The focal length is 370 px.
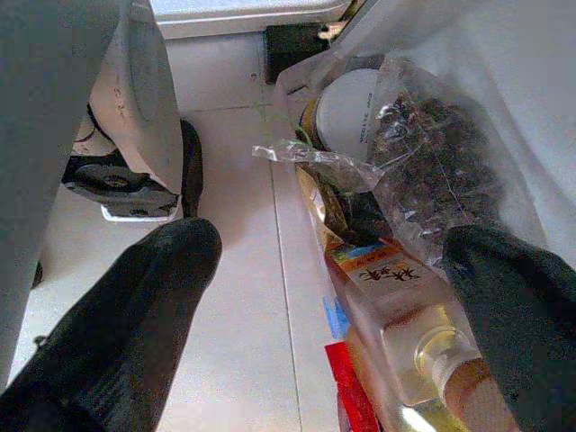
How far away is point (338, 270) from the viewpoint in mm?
311

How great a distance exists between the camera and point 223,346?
59.9 cm

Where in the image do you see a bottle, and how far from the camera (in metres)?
(405,314), 0.225 metres

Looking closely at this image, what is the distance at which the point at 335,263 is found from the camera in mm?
318

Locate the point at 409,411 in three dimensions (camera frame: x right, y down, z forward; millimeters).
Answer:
(78, 128, 231)

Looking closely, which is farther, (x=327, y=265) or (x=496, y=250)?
(x=327, y=265)

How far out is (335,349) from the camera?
0.363 meters

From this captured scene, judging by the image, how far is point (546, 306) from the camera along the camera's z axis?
0.065 metres

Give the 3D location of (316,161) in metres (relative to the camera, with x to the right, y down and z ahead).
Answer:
(0.021, -0.036, 0.266)

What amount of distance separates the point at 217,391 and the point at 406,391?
1.523 ft

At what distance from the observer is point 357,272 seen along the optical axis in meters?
0.290

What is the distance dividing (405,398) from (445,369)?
0.046 metres

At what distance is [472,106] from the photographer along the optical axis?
225 millimetres

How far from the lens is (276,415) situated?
0.611 metres

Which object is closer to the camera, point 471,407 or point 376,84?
point 471,407

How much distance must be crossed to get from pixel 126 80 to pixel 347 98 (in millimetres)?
160

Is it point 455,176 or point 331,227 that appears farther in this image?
point 331,227

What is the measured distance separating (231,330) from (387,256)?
389mm
